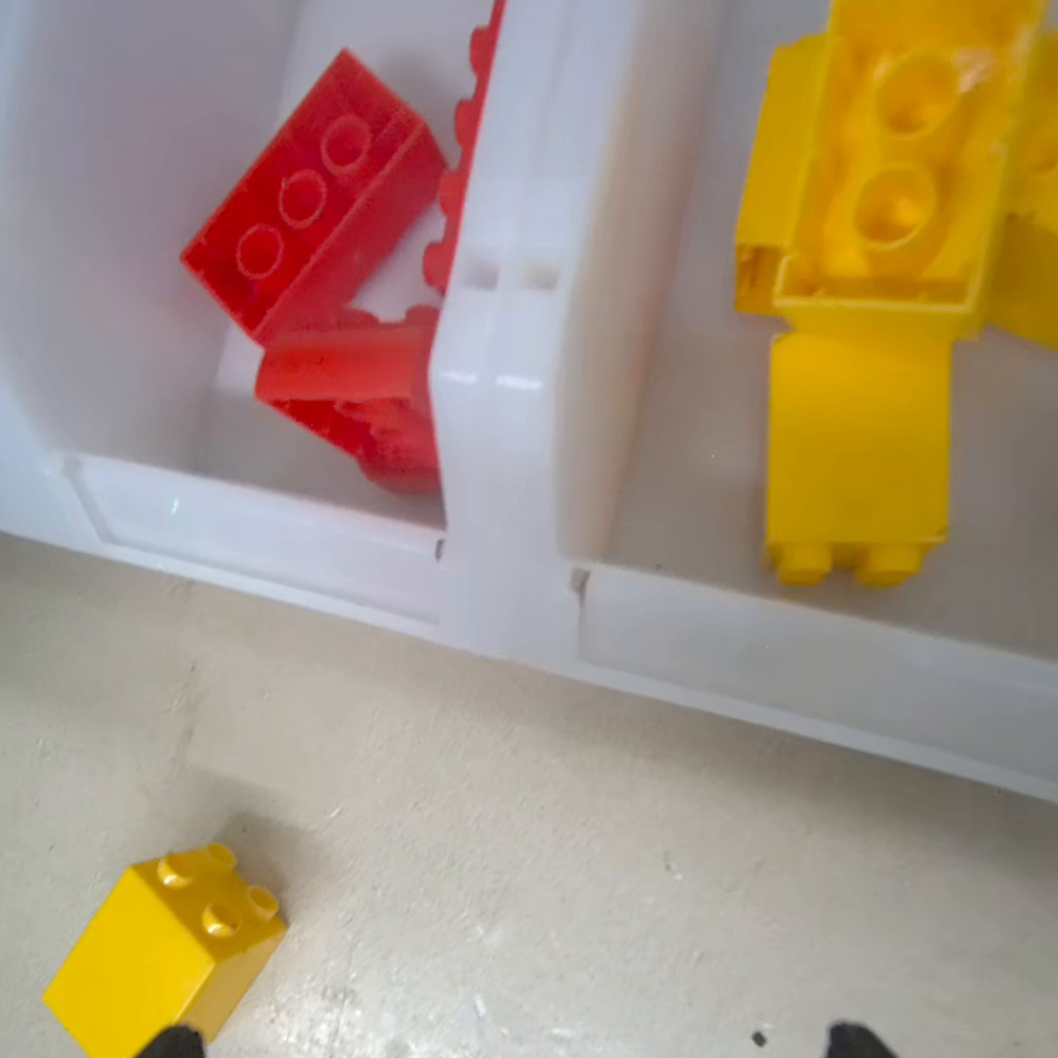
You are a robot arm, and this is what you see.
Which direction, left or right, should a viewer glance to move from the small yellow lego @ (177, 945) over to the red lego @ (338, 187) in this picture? right
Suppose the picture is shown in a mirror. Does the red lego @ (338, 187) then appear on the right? yes
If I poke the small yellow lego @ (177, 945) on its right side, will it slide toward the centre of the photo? no
